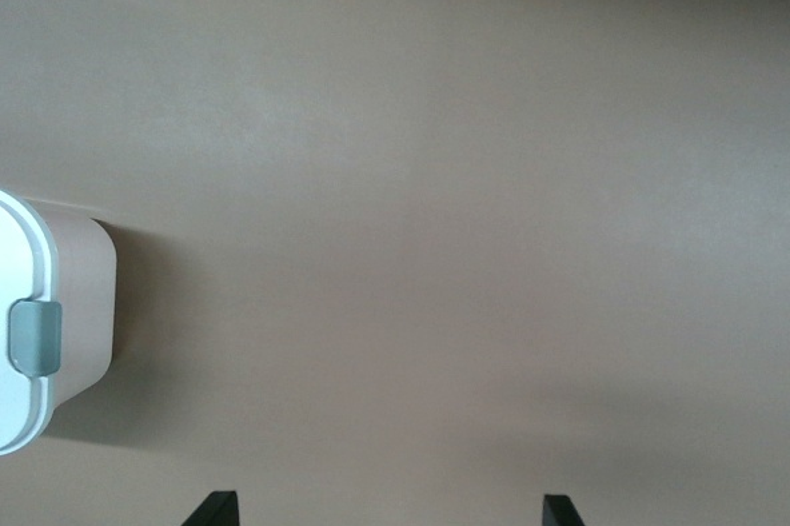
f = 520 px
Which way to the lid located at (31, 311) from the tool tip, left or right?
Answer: left
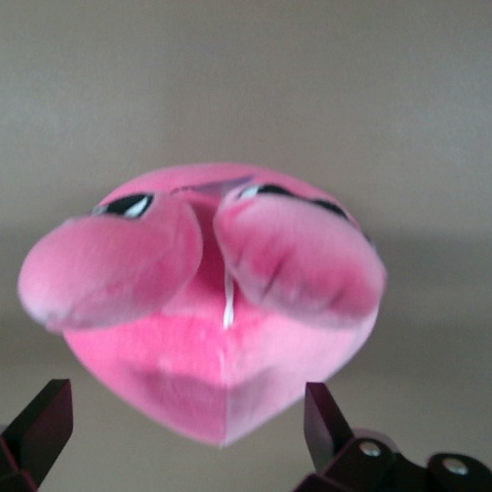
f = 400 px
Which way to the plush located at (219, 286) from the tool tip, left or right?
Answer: right
